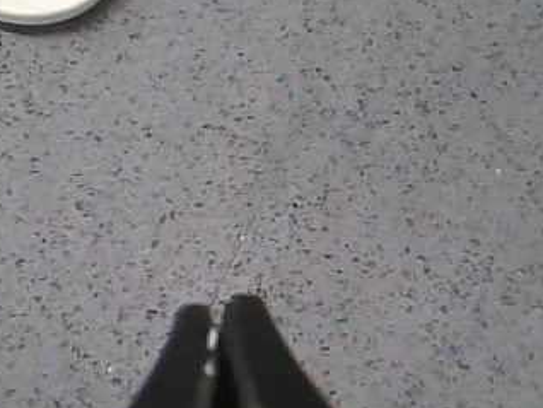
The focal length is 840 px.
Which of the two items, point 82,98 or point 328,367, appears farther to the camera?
point 82,98

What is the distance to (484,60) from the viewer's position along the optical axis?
36.0 cm

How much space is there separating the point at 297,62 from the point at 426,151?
0.202 ft

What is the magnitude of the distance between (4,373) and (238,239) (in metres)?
0.088

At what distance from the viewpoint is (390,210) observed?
312mm

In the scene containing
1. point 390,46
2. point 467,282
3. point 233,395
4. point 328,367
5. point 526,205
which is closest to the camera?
point 233,395

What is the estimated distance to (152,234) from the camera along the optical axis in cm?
28.7

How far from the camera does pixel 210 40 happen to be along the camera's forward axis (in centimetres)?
33.5

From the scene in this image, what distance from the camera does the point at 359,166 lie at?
319 mm

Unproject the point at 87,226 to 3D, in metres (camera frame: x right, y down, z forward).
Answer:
(-0.062, 0.008, 0.284)

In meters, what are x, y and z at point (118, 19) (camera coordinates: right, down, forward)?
(-0.061, -0.074, 0.331)

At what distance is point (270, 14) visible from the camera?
1.144ft

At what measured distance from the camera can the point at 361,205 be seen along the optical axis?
311mm

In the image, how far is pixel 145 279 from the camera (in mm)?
279

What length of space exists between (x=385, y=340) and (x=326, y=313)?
2.1cm

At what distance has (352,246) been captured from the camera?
0.990 feet

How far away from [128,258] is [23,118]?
67 mm

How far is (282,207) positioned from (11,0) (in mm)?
135

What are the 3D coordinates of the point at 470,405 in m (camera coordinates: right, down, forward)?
(0.063, 0.064, 0.282)

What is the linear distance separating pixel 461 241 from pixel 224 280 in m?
0.090

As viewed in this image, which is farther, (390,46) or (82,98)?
(390,46)

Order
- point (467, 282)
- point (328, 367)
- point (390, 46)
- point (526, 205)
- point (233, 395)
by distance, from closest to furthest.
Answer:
1. point (233, 395)
2. point (328, 367)
3. point (467, 282)
4. point (526, 205)
5. point (390, 46)

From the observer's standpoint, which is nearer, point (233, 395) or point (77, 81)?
point (233, 395)
